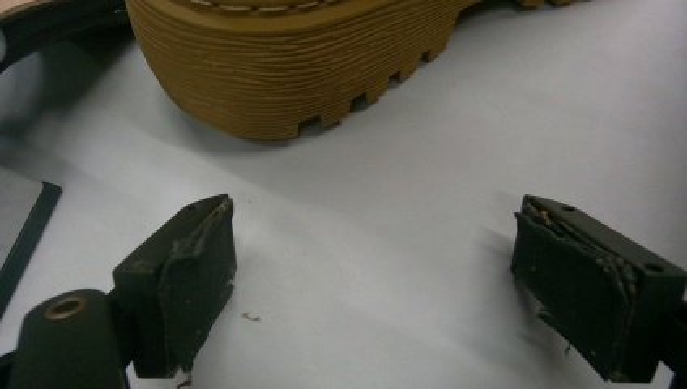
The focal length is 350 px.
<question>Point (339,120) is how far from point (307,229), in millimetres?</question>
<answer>About 44 millimetres.</answer>
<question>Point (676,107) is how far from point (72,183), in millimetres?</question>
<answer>About 219 millimetres.</answer>
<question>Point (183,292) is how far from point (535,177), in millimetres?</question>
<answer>About 110 millimetres.</answer>
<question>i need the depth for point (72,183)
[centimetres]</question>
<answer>Approximately 11.6 centimetres.</answer>
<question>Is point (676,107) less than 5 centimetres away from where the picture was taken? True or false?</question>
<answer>False</answer>
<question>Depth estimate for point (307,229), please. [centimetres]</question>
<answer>Estimated at 10.8 centimetres.</answer>
